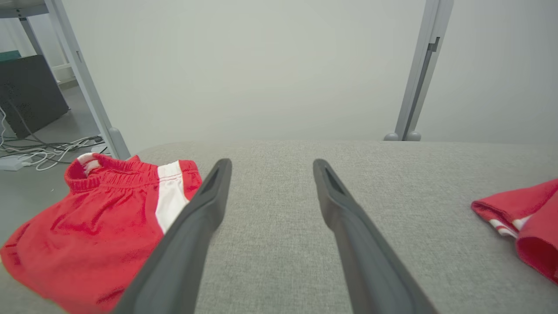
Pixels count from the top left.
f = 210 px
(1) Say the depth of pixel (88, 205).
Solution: Roughly 0.195 meters
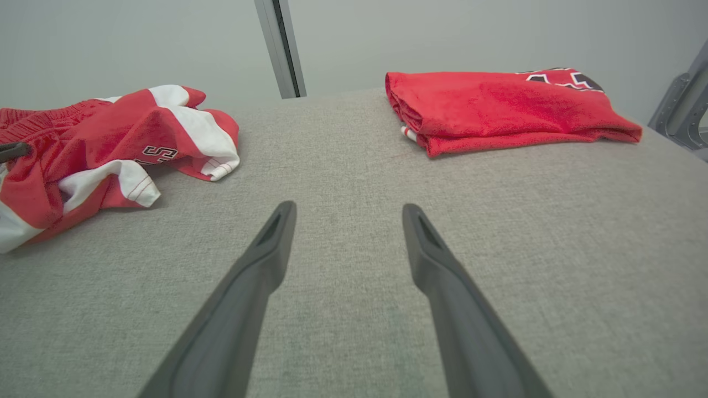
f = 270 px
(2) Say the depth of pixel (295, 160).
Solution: Roughly 0.248 meters
